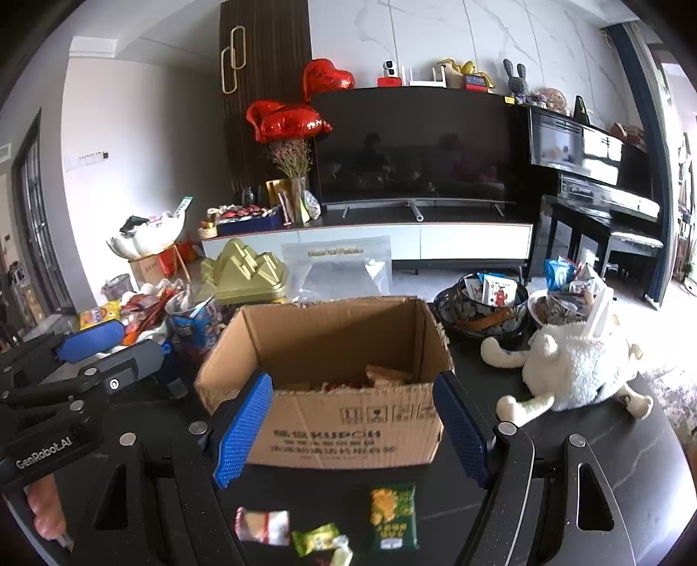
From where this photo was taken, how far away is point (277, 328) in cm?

34.4 centimetres

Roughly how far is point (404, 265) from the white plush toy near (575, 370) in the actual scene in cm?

121.1 centimetres

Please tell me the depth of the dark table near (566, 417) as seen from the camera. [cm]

27.3 centimetres

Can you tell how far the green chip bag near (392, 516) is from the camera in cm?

21.0 centimetres

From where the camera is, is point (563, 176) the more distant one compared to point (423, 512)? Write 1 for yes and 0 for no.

1

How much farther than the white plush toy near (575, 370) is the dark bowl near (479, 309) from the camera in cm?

18.1 centimetres

